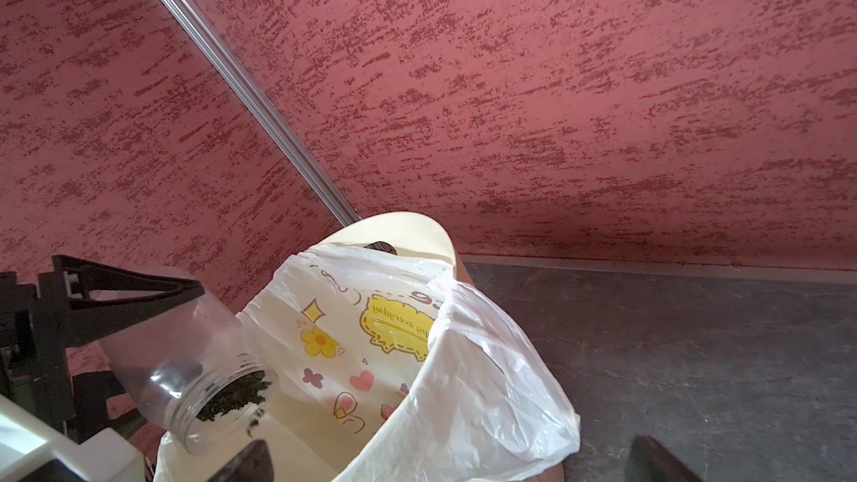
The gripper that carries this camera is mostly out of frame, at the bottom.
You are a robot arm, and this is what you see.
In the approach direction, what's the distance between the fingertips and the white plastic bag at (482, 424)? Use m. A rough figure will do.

Something like 0.08 meters.

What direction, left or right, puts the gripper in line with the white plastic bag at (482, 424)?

The answer is right.

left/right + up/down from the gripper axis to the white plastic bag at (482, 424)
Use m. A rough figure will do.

It's 0.02 meters right and 0.08 meters down.

